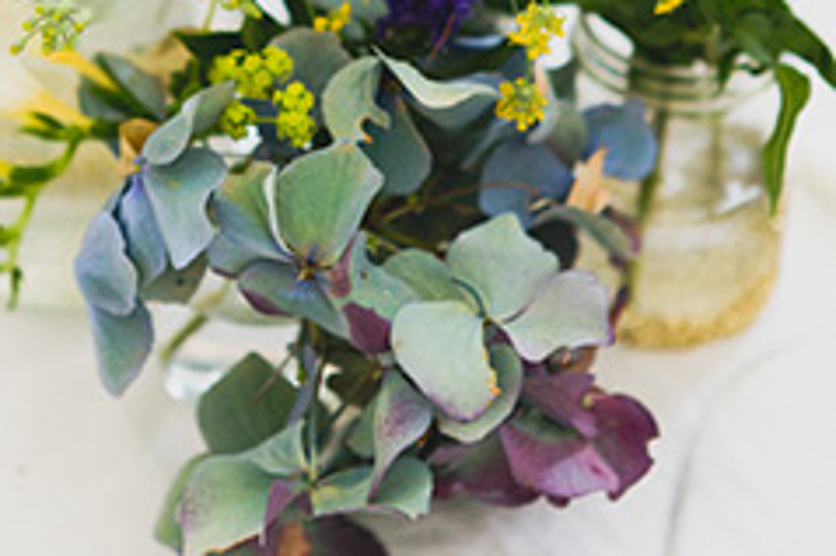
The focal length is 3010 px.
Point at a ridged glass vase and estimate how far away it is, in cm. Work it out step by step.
Location: (690, 194)
Edge pixels: (617, 33), (718, 337)
Size in pixels = √((718 - 617)² + (337 - 33)²) = 320 px
Real size ≈ 9.2 cm
Depth = focal length × real size / size in pixels = 3010 × 9.2 / 320 = 86.5 cm
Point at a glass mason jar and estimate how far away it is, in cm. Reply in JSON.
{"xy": [40, 85], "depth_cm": 85.3}
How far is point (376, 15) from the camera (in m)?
0.806
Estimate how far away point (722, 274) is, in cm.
86.3
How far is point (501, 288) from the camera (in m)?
0.747
